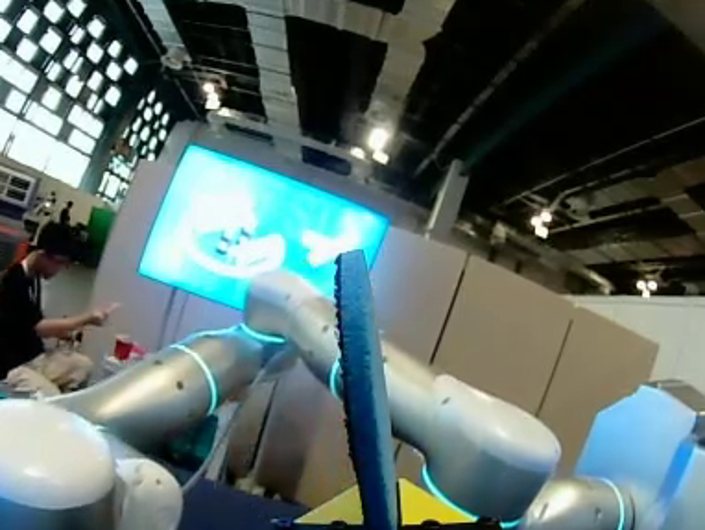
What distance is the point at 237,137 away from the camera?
27.670ft

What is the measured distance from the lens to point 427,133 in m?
6.626

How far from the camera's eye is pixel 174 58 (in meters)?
6.425

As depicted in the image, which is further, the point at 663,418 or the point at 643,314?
the point at 643,314

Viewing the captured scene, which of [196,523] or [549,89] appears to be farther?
[549,89]

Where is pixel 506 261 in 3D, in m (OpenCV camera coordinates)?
(3.133, -0.143, 7.574)

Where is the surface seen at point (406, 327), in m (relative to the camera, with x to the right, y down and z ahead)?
(0.302, 0.346, 2.131)

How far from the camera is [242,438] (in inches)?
79.80

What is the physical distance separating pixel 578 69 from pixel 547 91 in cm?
63.5

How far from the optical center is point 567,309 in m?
2.166

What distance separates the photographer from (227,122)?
8155mm

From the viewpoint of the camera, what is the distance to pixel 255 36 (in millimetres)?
5342

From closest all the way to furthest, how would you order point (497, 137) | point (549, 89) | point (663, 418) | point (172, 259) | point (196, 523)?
point (663, 418) → point (196, 523) → point (172, 259) → point (549, 89) → point (497, 137)

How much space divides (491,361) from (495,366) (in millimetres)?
44

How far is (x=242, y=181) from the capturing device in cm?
172.1

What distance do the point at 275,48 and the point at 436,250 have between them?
5.114m

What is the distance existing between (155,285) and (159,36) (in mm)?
6209

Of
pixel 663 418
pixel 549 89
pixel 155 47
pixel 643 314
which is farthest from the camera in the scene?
pixel 155 47

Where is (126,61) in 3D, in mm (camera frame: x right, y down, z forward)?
(-4594, -4313, 6184)

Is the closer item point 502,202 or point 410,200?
point 502,202

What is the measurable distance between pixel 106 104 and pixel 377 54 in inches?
205.54

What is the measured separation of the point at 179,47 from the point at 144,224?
19.159ft

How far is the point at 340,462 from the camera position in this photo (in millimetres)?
2040
